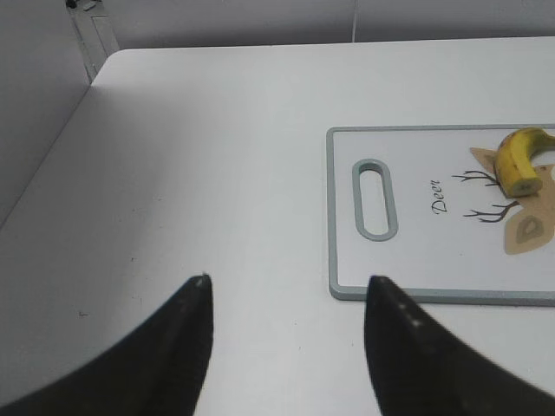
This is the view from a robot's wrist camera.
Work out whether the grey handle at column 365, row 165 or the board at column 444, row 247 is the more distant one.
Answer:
the grey handle
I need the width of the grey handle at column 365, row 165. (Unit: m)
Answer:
0.040 m
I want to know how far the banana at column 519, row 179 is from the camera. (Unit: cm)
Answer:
41.4 cm
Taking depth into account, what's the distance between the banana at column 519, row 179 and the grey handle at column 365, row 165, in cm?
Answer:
15.0 cm
